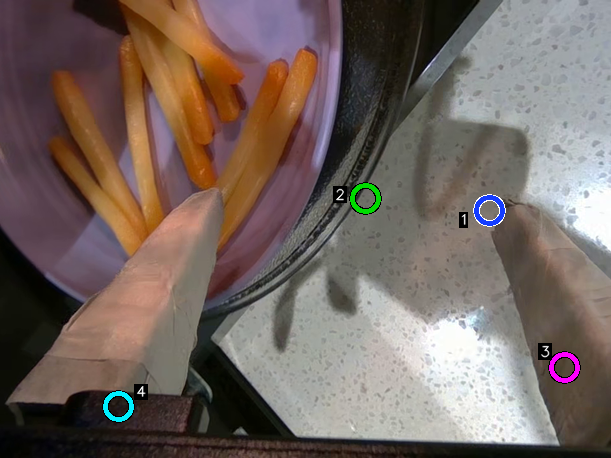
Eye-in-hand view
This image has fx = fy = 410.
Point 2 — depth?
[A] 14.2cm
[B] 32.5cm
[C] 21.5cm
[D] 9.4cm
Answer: C
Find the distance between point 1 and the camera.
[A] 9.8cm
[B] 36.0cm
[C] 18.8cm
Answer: C
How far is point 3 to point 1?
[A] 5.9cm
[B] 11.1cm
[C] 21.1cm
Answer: B
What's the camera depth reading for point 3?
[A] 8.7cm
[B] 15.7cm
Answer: A
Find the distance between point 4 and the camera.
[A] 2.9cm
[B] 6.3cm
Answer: B
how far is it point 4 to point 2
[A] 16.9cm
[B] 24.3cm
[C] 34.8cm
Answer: A
